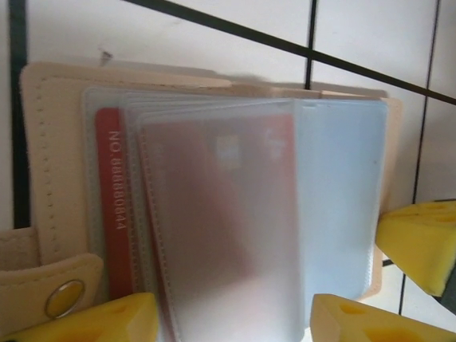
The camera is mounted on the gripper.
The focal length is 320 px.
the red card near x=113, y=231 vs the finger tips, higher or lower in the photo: Higher.
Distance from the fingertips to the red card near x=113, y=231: 1.6 in.
